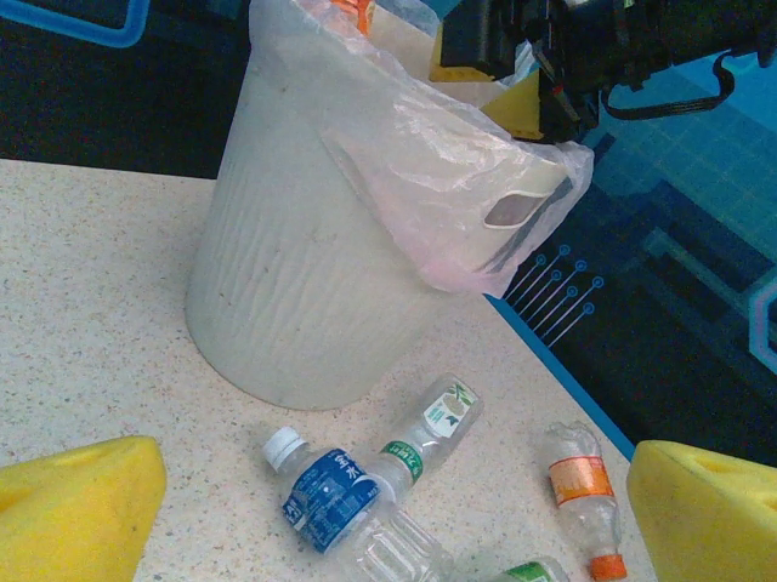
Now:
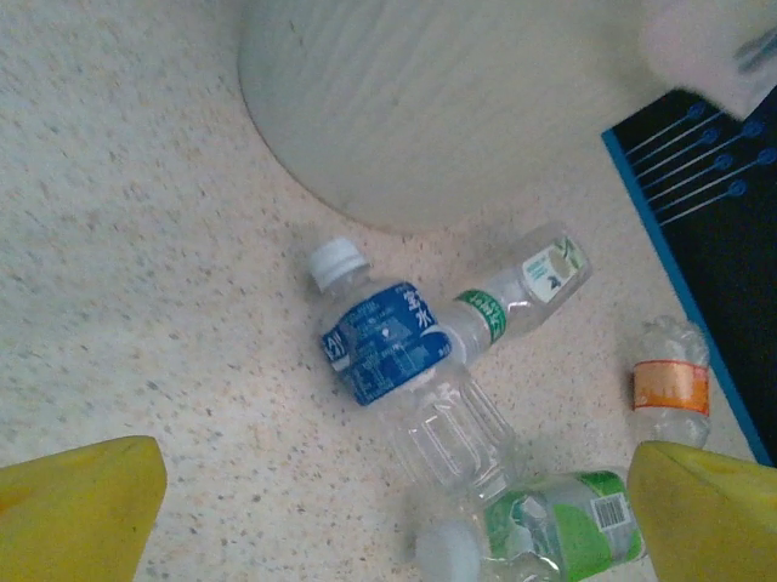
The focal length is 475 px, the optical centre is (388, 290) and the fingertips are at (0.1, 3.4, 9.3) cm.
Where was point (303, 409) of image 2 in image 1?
[277, 570]
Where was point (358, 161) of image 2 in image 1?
[283, 370]
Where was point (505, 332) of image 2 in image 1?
[424, 468]
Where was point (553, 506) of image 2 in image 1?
out of view
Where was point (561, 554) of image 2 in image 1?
out of view
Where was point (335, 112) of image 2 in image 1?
[259, 342]
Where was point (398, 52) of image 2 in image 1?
[291, 302]
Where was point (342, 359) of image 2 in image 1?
[300, 519]
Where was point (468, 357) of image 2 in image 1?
[396, 494]
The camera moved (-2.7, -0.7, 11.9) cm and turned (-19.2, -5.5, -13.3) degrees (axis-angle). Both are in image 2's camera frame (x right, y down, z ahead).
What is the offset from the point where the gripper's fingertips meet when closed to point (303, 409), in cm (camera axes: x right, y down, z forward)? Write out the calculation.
Match in image 1: (277, 570)
Lens distortion: too large to triangulate
Estimated depth ≈ 26.0 cm
Right of the camera = (x − centre x) × depth / focal length = (303 − 388) × 26.0 / 475 = -4.7 cm
Down from the camera = (y − centre y) × depth / focal length = (409 − 290) × 26.0 / 475 = 6.5 cm
From the fingertips = (right, down, depth) − fingertips = (-4.7, 6.5, 26.0) − (0.1, 3.4, 9.3) = (-4.8, 3.1, 16.7) cm
Would the fingertips close on that exact spot? no
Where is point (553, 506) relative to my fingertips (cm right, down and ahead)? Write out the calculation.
Match in image 1: out of view, so can't triangulate
Estimated depth ≈ 25.7 cm
Right of the camera = (x − centre x) × depth / focal length = (553 − 388) × 25.7 / 475 = 8.9 cm
Down from the camera = (y − centre y) × depth / focal length = (506 − 290) × 25.7 / 475 = 11.7 cm
From the fingertips = (right, down, depth) − fingertips = (8.9, 11.7, 25.7) − (0.1, 3.4, 9.3) = (8.8, 8.3, 16.4) cm
Would the fingertips close on that exact spot? no
